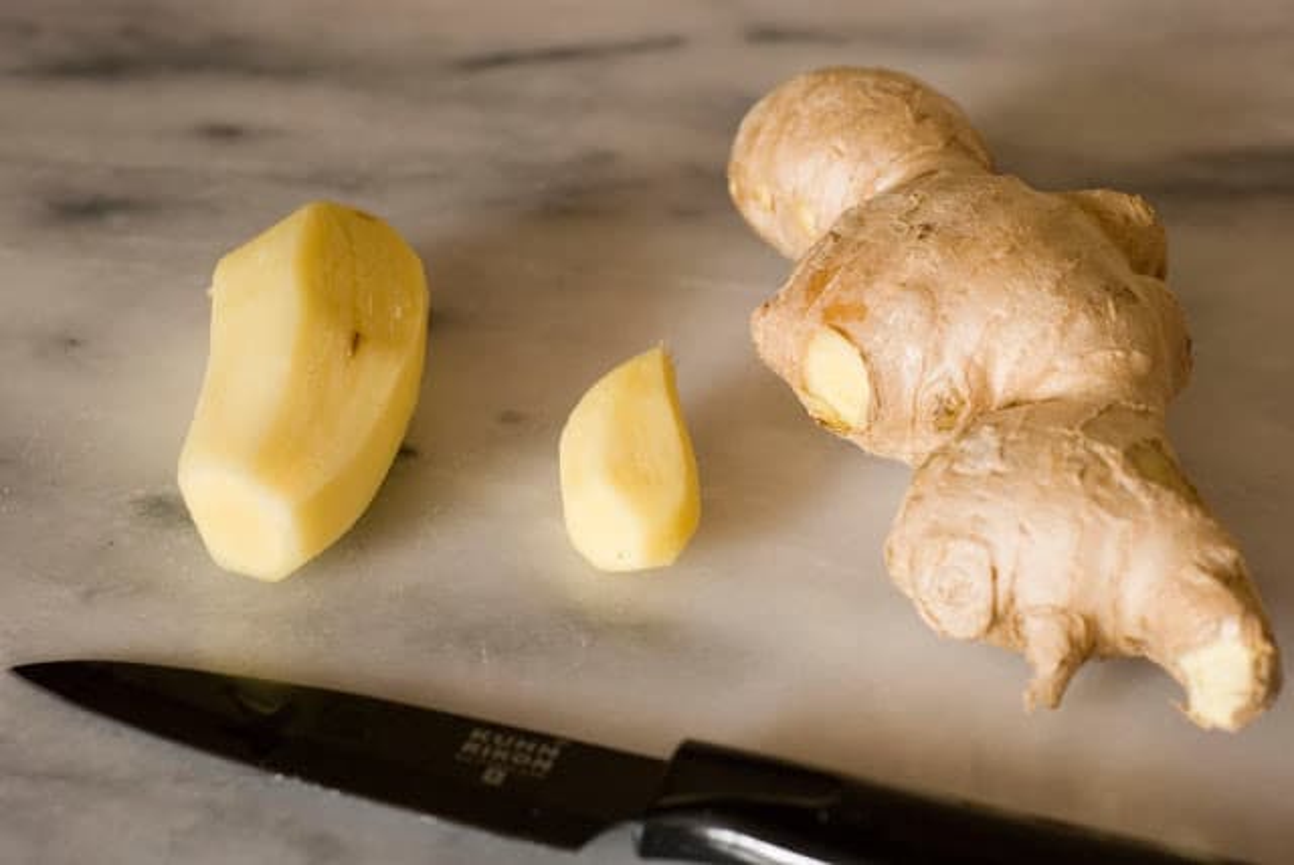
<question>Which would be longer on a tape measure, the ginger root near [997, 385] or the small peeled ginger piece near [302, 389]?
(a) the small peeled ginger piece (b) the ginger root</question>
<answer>b</answer>
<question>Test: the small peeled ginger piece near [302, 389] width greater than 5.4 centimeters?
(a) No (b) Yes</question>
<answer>a</answer>
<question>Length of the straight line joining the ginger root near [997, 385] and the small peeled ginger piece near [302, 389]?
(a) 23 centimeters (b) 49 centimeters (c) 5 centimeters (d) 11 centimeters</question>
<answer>d</answer>
